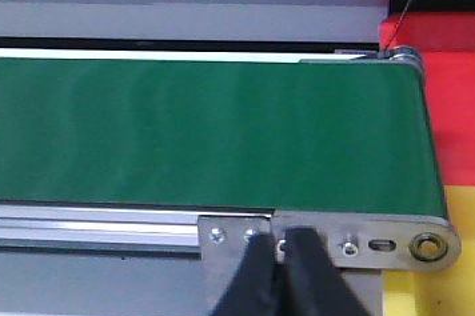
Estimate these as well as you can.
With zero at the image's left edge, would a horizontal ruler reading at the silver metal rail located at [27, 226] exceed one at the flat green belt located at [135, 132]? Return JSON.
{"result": "no"}

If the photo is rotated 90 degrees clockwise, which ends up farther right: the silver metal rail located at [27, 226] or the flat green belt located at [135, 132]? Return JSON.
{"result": "the flat green belt"}

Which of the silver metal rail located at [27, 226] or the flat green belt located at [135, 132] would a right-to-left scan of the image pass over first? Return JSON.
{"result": "the flat green belt"}

